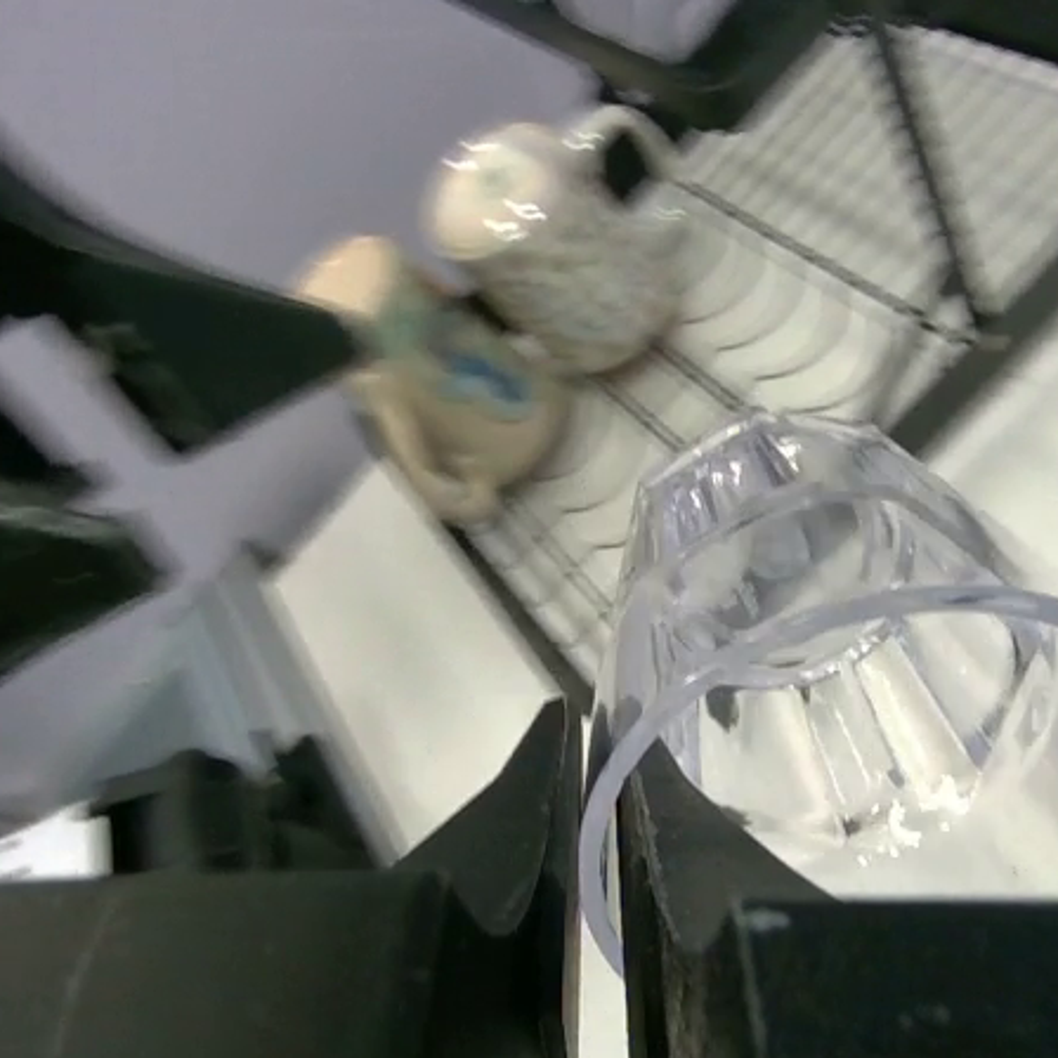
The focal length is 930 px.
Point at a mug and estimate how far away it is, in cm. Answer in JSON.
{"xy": [459, 407], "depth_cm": 50.1}
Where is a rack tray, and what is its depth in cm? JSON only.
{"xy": [1004, 140], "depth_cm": 48.4}
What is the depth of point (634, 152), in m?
0.53
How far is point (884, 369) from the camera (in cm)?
46.9
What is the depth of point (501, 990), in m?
0.05
